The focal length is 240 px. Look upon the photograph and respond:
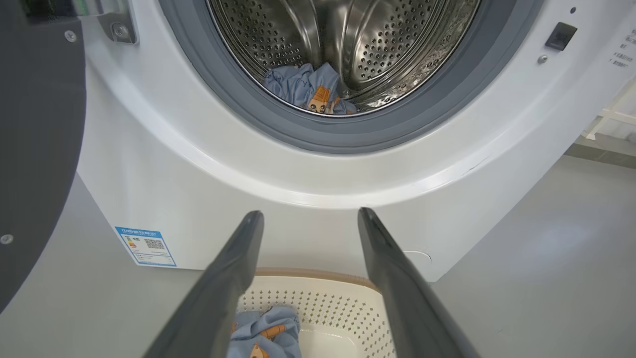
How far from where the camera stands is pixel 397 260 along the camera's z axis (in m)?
0.072

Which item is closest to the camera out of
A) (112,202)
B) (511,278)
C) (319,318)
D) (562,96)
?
(562,96)

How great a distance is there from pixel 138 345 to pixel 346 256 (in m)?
0.363

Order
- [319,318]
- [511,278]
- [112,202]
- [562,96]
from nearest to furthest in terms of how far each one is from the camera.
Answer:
1. [562,96]
2. [112,202]
3. [319,318]
4. [511,278]

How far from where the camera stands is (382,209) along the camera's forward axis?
33.7cm

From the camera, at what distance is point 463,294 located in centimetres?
50.0

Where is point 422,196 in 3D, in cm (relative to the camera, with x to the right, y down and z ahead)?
(14.2, 3.3, 32.4)

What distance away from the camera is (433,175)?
1.048 feet

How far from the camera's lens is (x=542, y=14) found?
20.7 cm

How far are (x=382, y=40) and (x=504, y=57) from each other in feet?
1.185

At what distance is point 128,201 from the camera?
12.62 inches

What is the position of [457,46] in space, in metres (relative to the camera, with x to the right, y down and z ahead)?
(0.174, -0.155, 0.292)

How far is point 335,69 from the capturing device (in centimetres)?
56.1

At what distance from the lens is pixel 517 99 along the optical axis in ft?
0.848

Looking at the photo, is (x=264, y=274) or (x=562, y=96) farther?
(x=264, y=274)

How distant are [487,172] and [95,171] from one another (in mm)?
489

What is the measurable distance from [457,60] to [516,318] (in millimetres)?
538

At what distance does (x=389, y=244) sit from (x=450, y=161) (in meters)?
0.277

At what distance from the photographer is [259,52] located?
1.783 feet

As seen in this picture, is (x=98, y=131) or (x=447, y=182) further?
(x=447, y=182)

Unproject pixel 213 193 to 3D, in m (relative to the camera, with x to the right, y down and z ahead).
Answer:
(-0.135, 0.028, 0.312)

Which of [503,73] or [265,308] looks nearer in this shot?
[503,73]

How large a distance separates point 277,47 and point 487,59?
444 mm
